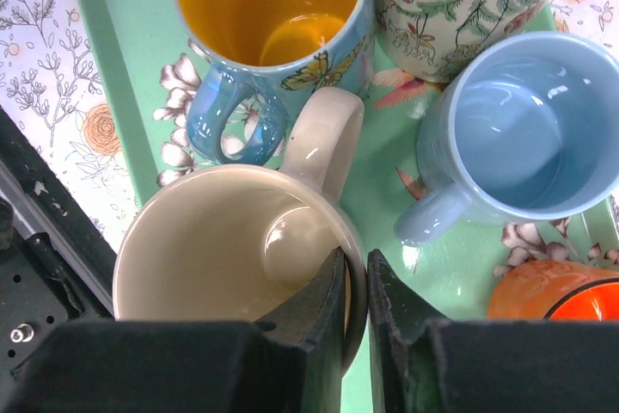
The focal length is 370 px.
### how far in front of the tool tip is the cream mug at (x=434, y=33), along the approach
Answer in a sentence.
Measured along the approach axis, the fingertips are short of the cream mug at (x=434, y=33) by 0.109 m.

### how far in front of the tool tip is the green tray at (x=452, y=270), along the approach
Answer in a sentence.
Measured along the approach axis, the fingertips are short of the green tray at (x=452, y=270) by 0.054 m.

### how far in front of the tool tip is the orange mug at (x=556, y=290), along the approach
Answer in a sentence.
Measured along the approach axis, the fingertips are short of the orange mug at (x=556, y=290) by 0.006 m.

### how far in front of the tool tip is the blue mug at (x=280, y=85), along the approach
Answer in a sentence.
Measured along the approach axis, the fingertips are short of the blue mug at (x=280, y=85) by 0.065 m.

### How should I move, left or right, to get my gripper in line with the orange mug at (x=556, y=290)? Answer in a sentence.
Aligning the TCP with the orange mug at (x=556, y=290) requires a shift to the right.

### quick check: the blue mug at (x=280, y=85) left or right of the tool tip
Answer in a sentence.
With the gripper as reference, the blue mug at (x=280, y=85) sits to the left.

